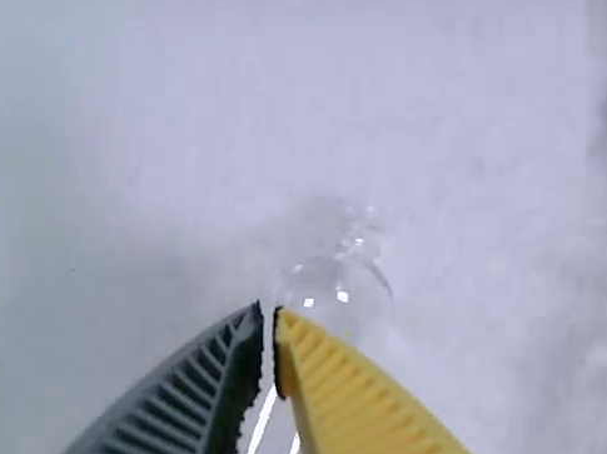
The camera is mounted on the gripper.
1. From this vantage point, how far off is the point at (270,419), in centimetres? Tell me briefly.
The camera is 18.3 centimetres from the point at (270,419).
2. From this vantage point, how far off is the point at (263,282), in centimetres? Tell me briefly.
The camera is 19.7 centimetres from the point at (263,282).
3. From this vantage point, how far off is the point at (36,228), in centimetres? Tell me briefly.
The camera is 21.7 centimetres from the point at (36,228).
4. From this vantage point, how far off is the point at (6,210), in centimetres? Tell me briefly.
The camera is 22.2 centimetres from the point at (6,210).
